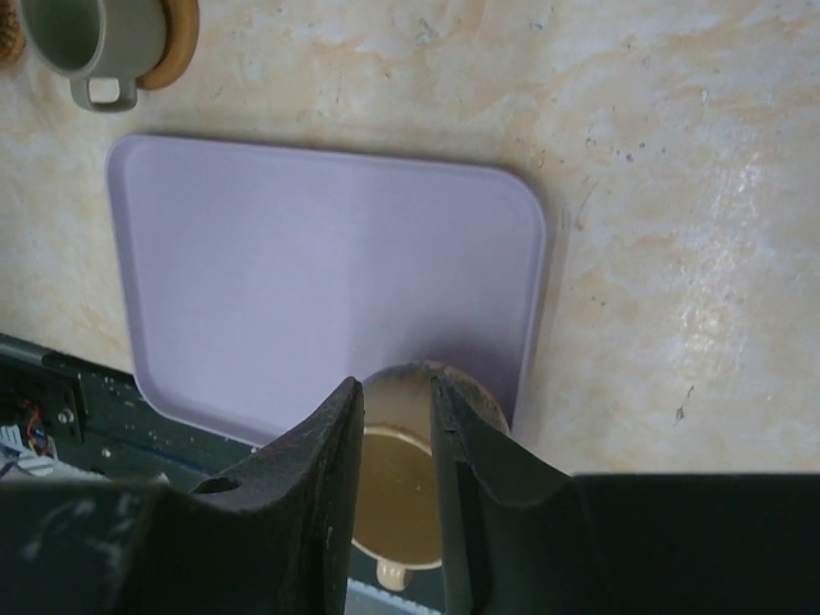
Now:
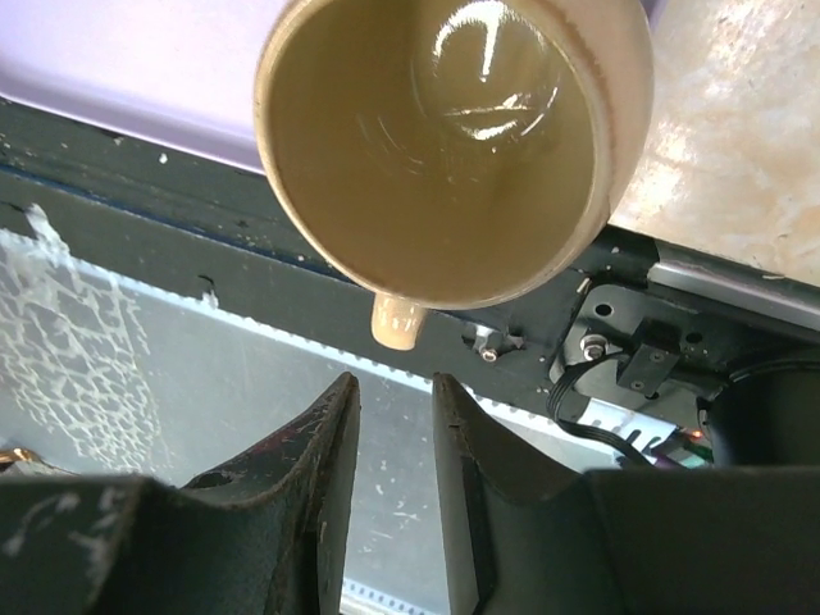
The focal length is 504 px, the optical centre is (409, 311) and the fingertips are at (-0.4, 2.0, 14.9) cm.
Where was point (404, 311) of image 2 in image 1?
[393, 566]
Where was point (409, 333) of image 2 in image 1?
[398, 580]
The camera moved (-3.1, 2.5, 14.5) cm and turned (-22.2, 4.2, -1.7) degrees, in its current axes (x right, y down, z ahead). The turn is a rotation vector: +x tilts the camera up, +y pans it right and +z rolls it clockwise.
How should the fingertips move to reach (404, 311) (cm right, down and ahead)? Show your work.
Same point in image 1: (393, 566)
Lens distortion: small
Without the rotation = (393, 566) rotated by (22.2, -4.2, 1.7) degrees = (355, 351)
Shift in x = 355 - 404 = -49 px
Pixels from centre = 355 - 409 = -54 px
Depth = (focal length · move right - pixels from centre · move ahead) / shift = (504 · (-3.1) - (-54) · 14.5) / (-49) = (-1562.4 - (-783)) / (-49) = -779.4 / (-49) = 15.9 cm
Right of the camera = (x - centre x) · depth / focal length = (404 - 409) · 15.9 / 504 = -0.2 cm
Down from the camera = (y - centre y) · depth / focal length = (311 - 311) · 15.9 / 504 = 0.0 cm
Offset = (right, down, depth) - fingertips = (-0.2, 0.0, 15.9) - (-0.4, 2.0, 14.9) = (0.2, -2.0, 1.0) cm
If I closed now, would that point be between the fingertips? no
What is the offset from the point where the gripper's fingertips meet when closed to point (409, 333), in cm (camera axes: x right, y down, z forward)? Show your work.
Same point in image 1: (398, 580)
Lens distortion: small
Without the rotation = (398, 580) rotated by (22.2, -4.2, 1.7) degrees = (359, 363)
Shift in x = 359 - 409 = -50 px
Pixels from centre = 359 - 409 = -50 px
Depth = (focal length · move right - pixels from centre · move ahead) / shift = (504 · (-3.1) - (-50) · 14.5) / (-50) = (-1562.4 - (-725)) / (-50) = -837.4 / (-50) = 16.7 cm
Right of the camera = (x - centre x) · depth / focal length = (409 - 409) · 16.7 / 504 = 0.0 cm
Down from the camera = (y - centre y) · depth / focal length = (333 - 311) · 16.7 / 504 = 0.7 cm
Offset = (right, down, depth) - fingertips = (0.0, 0.7, 16.7) - (-0.4, 2.0, 14.9) = (0.4, -1.3, 1.8) cm
If I closed now, would that point be between the fingertips? no
